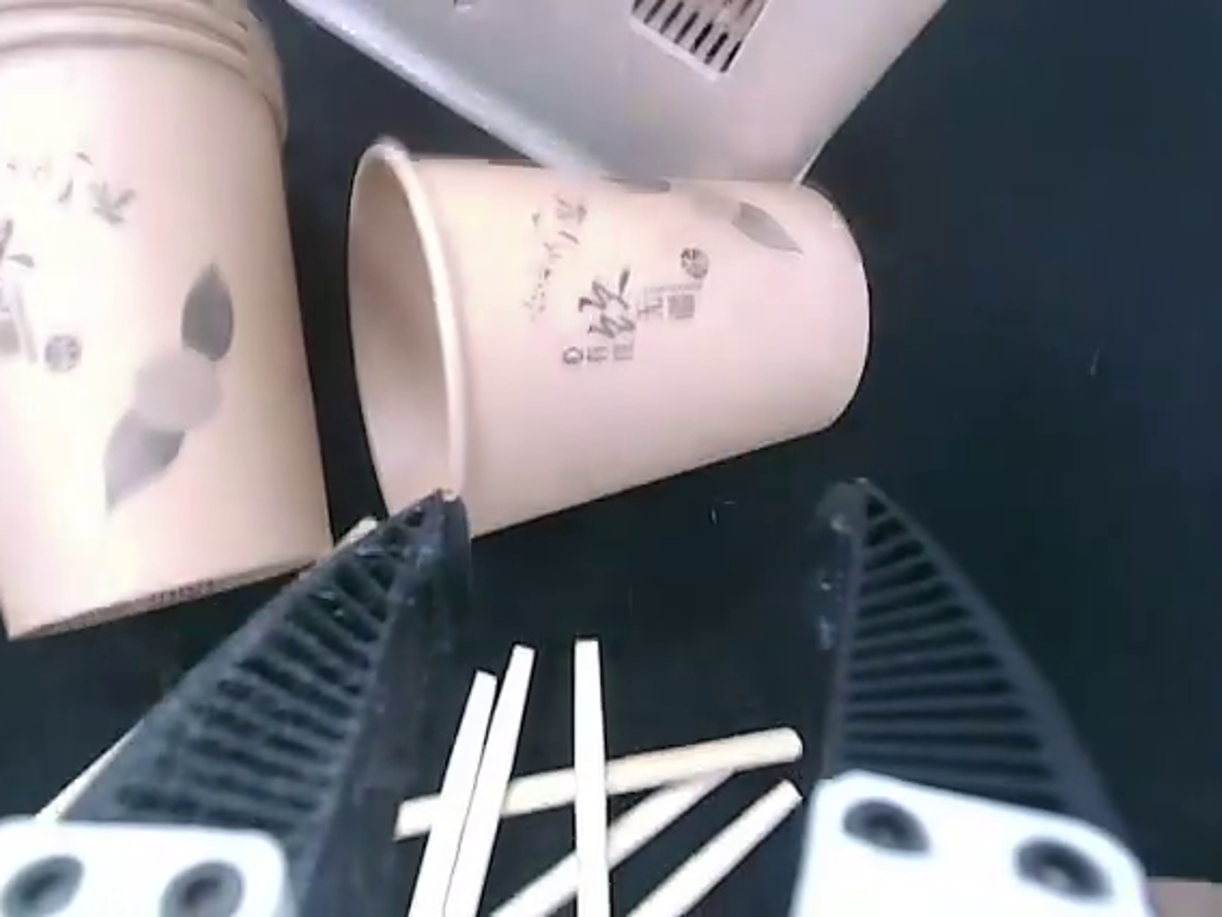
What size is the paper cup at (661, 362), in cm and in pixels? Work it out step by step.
True size ≈ 10.6 cm
Edges: (353, 329), (856, 383)
Size in pixels = √((856 − 353)² + (383 − 329)²) = 506 px
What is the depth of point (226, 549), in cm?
15.3
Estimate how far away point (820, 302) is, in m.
0.178
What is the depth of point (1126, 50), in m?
0.284
